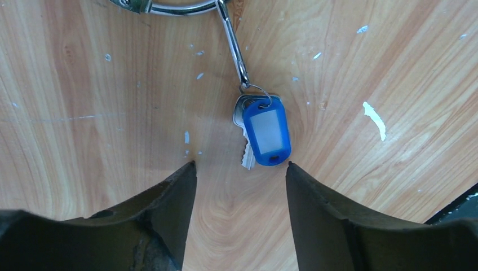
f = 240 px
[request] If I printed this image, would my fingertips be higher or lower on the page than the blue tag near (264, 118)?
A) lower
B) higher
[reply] A) lower
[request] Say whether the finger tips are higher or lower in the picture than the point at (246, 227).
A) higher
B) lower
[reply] A) higher
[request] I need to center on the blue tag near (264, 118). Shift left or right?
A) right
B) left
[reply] A) right
